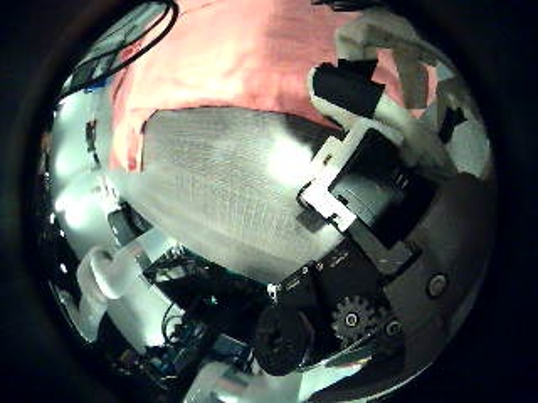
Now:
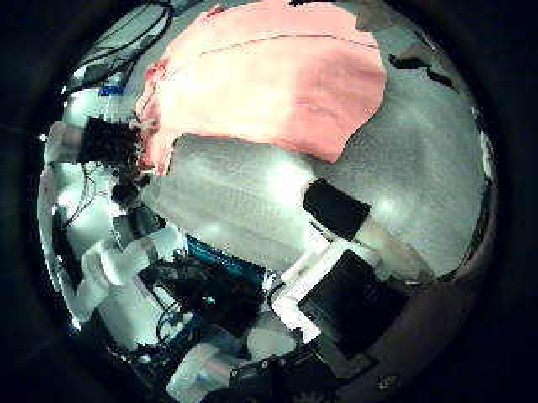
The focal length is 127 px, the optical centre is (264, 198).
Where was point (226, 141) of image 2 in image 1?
[208, 115]
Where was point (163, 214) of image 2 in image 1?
[147, 216]
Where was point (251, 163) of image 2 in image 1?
[252, 149]
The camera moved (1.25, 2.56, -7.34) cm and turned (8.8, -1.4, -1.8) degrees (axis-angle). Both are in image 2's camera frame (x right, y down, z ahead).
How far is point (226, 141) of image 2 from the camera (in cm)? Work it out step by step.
Same point in image 1: (208, 115)
Lens distortion: too large to triangulate
Depth ≈ 19.0 cm
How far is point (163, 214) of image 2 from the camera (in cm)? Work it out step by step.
Same point in image 1: (147, 216)
Lens distortion: too large to triangulate
Depth ≈ 30.8 cm
